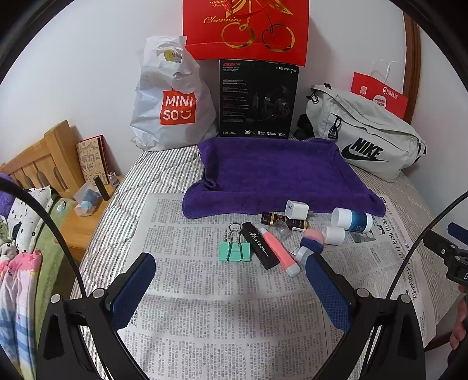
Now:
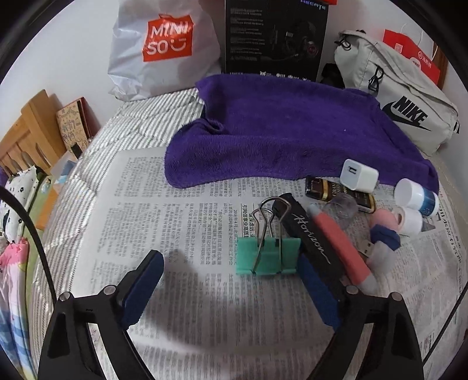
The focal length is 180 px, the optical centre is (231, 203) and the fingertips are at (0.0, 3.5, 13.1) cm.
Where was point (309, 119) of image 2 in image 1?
[275, 172]
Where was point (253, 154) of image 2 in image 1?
[231, 202]
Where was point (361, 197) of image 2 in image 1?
[297, 222]
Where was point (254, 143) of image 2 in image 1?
[231, 196]
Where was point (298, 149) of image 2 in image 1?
[255, 198]
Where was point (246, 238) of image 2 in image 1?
[224, 243]
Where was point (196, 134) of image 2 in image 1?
[200, 191]
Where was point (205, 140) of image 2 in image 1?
[205, 194]
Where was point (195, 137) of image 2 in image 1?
[199, 192]
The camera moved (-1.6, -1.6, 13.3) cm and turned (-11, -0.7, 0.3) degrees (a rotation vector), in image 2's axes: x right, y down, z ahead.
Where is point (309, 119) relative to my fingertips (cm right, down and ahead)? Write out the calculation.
Same point in image 1: (275, 172)
Lens distortion: too large to triangulate
Depth ≈ 22.3 cm
Right of the camera ≈ 11.3 cm
Down from the camera ≈ -12.1 cm
From the fingertips = (right, down, depth) - fingertips = (11.3, -12.1, 22.3) - (0.0, 3.5, 13.1) = (11.3, -15.6, 9.2) cm
If I closed now, would that point be between the fingertips? no
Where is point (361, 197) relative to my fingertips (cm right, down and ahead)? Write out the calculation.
Same point in image 1: (297, 222)
Lens distortion: too large to triangulate
Depth ≈ 14.0 cm
Right of the camera ≈ 12.6 cm
Down from the camera ≈ -0.6 cm
From the fingertips = (right, down, depth) - fingertips = (12.6, -0.6, 14.0) - (0.0, 3.5, 13.1) = (12.6, -4.1, 0.9) cm
If I closed now, would that point be between the fingertips? no
